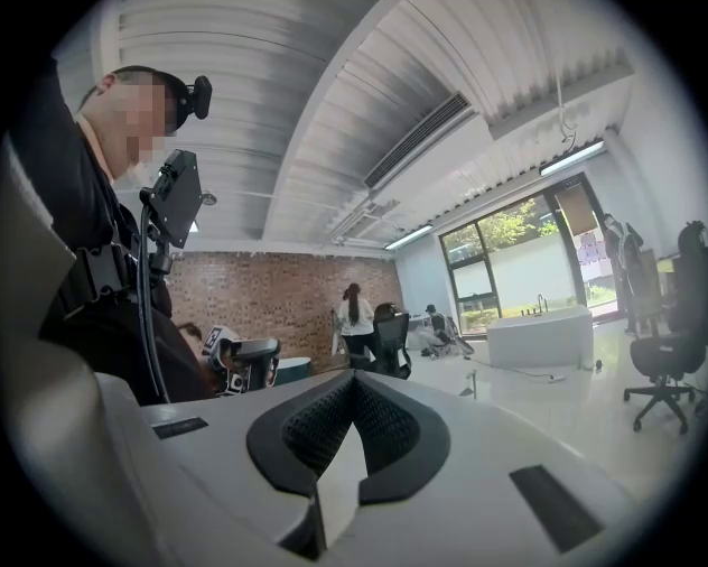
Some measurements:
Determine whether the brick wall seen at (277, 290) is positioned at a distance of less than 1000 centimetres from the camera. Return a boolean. True
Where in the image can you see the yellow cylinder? I don't see a yellow cylinder.
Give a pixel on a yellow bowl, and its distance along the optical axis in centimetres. I can't answer that: there isn't a yellow bowl in the photo.
